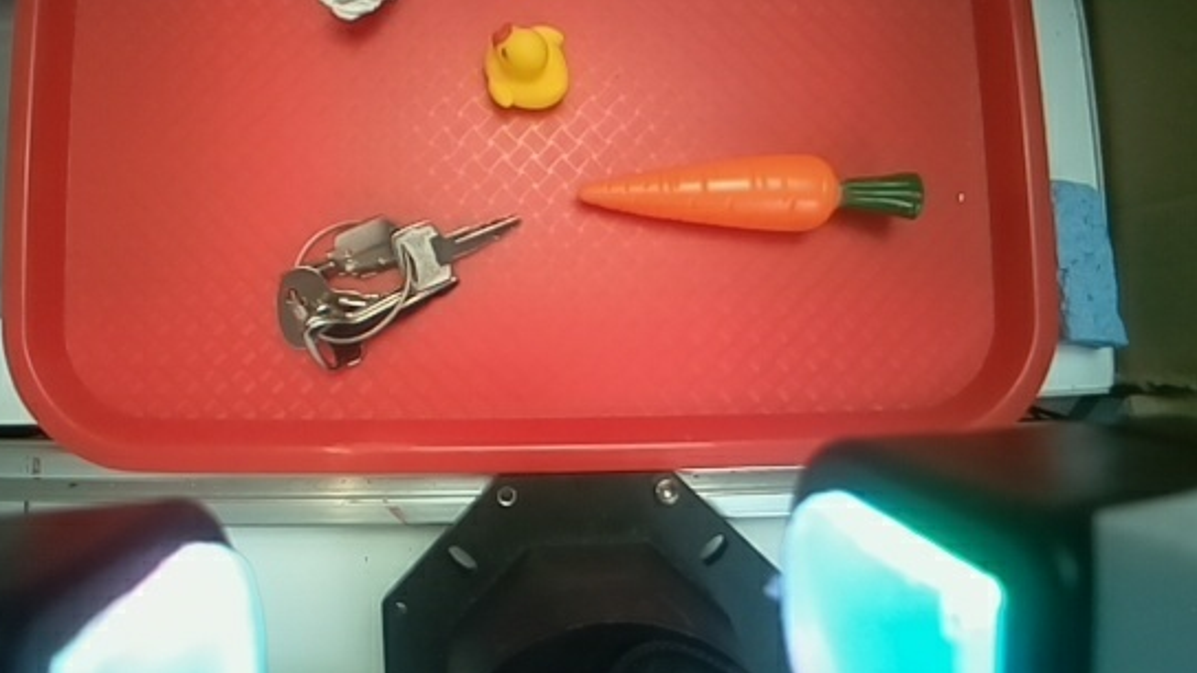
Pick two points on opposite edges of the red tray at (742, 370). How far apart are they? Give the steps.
True span ≈ 40.4 cm
Edge pixels: (12, 112), (1039, 112)
Span in the image = 1039 − 12 = 1027 px
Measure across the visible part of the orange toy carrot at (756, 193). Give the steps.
True span ≈ 12.8 cm
Edge pixels: (579, 193), (925, 193)
Span in the image = 925 − 579 = 346 px
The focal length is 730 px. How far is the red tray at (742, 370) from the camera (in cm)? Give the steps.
Distance from the camera = focal length × true span ÷ span in the image = 730 × 40.4 ÷ 1027 = 28.7 cm
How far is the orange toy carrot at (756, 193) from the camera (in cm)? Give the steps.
Distance from the camera = focal length × true span ÷ span in the image = 730 × 12.8 ÷ 346 = 27.0 cm
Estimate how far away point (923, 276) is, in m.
0.288
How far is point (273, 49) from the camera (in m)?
0.285
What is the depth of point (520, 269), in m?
0.283
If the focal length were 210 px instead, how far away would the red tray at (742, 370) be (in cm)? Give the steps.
Distance from the camera = focal length × true span ÷ span in the image = 210 × 40.4 ÷ 1027 = 8.3 cm
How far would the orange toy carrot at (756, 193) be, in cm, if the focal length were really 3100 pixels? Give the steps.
Distance from the camera = focal length × true span ÷ span in the image = 3100 × 12.8 ÷ 346 = 114.7 cm
